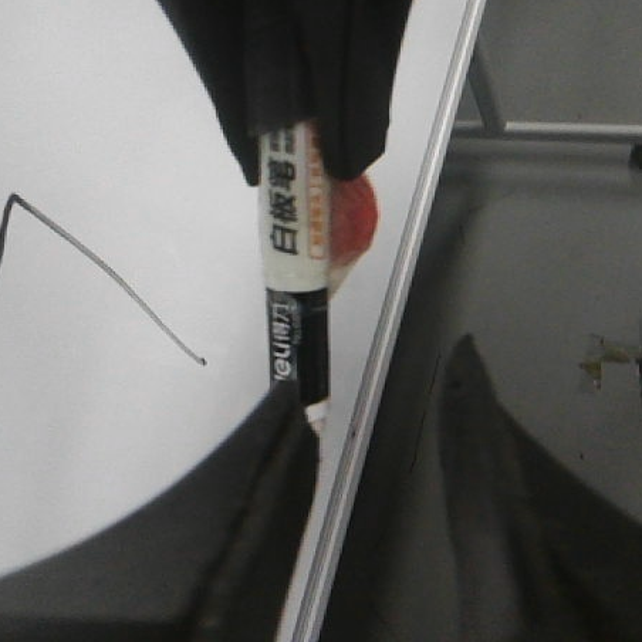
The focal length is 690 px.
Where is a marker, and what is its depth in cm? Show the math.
Location: (294, 191)
Edge pixels: (264, 264), (328, 264)
Size in pixels = 328 − 264 = 64 px
Actual size ≈ 1.4 cm
Distance from the camera = focal length × actual size / size in pixels = 690 × 1.4 / 64 = 15.1 cm
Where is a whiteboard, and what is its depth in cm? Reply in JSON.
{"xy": [67, 411], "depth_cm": 35.6}
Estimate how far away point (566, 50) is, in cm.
138.5
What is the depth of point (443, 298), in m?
1.245
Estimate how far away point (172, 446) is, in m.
0.386
